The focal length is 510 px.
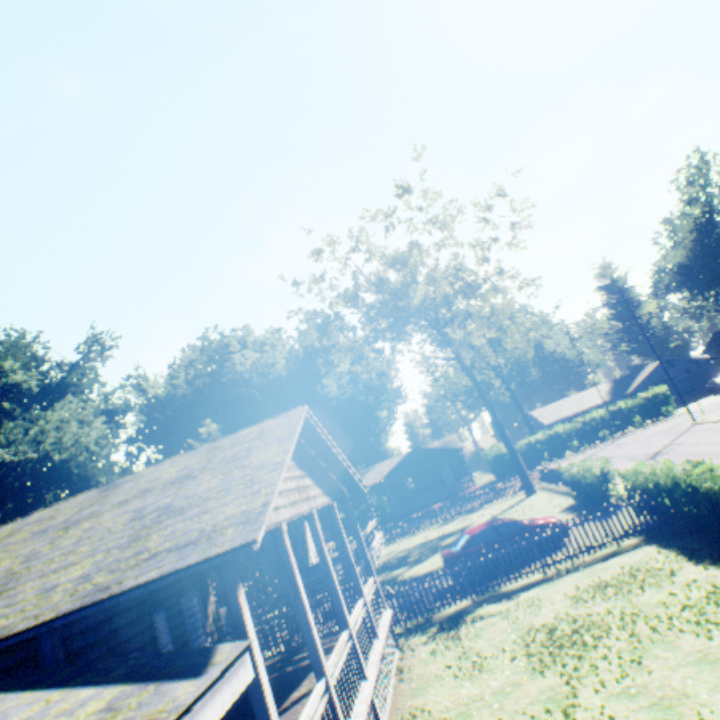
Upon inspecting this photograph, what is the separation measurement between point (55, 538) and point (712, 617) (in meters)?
12.5

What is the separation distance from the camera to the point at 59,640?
686 cm

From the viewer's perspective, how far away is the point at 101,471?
4091cm

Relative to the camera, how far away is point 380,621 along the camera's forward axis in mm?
14477

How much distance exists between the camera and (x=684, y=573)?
12.9 m

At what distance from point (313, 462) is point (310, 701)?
6.17 metres

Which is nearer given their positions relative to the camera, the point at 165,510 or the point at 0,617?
the point at 0,617

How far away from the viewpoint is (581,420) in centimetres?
5498

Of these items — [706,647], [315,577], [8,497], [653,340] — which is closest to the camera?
[706,647]

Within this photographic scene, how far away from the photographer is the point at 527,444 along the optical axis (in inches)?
2168

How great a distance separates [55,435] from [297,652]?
93.9 feet

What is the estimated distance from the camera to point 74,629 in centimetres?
898

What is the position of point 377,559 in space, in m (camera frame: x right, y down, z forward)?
(1.07, 12.48, 33.34)

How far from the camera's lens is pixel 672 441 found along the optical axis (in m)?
35.2

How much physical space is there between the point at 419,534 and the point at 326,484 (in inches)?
1067

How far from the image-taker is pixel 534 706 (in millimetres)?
9707

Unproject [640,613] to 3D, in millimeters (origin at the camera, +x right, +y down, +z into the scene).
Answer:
(6112, 5486, 11666)

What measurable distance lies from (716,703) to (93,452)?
38.2 meters

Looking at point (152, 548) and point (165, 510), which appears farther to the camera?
point (165, 510)

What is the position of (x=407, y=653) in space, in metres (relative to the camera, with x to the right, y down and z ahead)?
(1.31, 8.11, 14.90)

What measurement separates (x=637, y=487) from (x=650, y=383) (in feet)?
174

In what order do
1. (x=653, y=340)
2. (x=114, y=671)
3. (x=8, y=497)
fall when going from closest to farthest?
(x=114, y=671) → (x=8, y=497) → (x=653, y=340)

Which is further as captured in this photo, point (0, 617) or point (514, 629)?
point (514, 629)
